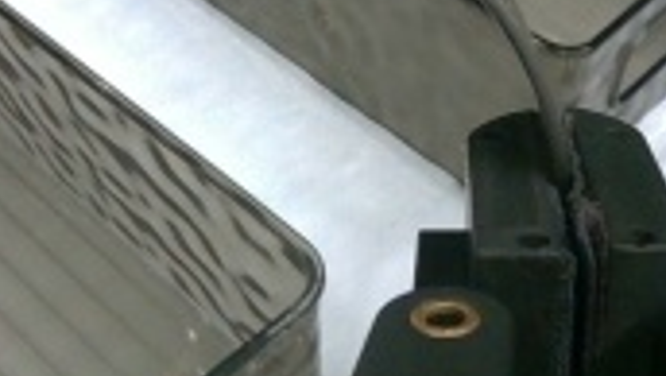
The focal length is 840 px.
Prompt: What distance is the spot at pixel (551, 141) from the camera at?
Response: About 9.6 cm

Prompt: What distance is the spot at pixel (365, 281) from the camera at?
Response: About 25.9 cm

Prompt: What distance is the spot at pixel (13, 319) from the camera at?
Response: About 25.4 cm

Prompt: What distance is the spot at pixel (358, 253) from the camera at?
Response: About 26.5 cm

